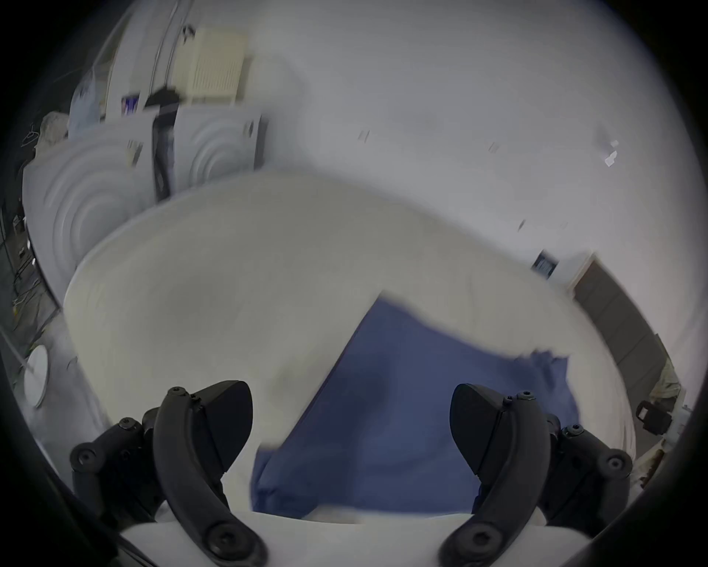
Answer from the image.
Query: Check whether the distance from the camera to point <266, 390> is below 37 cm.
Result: yep
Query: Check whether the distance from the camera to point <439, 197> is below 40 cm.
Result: nope
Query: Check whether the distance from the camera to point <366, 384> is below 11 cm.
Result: nope
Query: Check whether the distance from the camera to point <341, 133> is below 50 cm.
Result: nope
